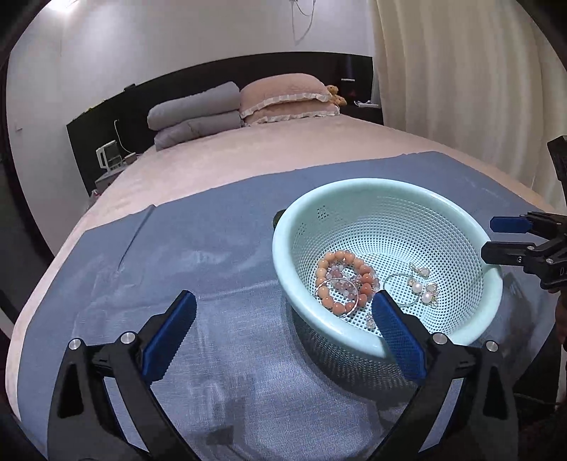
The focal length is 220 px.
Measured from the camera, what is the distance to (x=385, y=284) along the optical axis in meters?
0.203

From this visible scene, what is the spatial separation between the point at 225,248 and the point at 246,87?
1.457m

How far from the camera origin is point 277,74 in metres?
1.435

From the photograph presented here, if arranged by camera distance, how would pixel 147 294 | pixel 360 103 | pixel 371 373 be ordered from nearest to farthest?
pixel 371 373 → pixel 147 294 → pixel 360 103

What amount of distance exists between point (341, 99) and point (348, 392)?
193.0 centimetres

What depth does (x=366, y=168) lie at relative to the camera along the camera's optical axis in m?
0.459

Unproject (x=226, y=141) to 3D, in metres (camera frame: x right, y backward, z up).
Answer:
(-0.250, -0.902, 0.395)

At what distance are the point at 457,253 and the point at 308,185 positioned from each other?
11.63 inches

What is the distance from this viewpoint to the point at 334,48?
140.8cm

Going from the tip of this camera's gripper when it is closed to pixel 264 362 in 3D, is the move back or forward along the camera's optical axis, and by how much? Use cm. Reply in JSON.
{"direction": "forward", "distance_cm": 2.9}

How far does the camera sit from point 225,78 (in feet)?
4.451

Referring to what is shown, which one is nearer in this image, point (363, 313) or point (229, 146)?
point (363, 313)

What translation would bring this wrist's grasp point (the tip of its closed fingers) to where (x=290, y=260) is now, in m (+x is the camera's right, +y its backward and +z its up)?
(0.006, -0.018, 0.014)

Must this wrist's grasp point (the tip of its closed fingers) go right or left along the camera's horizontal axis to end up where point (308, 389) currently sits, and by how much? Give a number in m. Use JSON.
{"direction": "right", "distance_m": 0.022}

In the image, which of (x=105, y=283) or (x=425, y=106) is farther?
(x=425, y=106)

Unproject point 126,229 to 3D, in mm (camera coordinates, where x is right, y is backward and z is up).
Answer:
(-322, -369, 1)

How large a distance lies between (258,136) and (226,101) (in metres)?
0.531

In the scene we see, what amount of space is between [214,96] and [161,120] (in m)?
0.364

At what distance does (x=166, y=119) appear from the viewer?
3.566 ft

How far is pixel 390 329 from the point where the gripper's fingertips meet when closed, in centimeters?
6.9

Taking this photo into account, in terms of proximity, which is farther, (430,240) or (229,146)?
(229,146)

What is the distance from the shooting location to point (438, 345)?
57mm

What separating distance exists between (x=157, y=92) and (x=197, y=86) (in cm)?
34.0

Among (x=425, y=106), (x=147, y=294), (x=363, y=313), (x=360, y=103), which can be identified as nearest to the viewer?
(x=363, y=313)

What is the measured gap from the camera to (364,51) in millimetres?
1451

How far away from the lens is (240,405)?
0.427 ft

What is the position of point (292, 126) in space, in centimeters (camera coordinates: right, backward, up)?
(5.4, -102.7, 52.9)
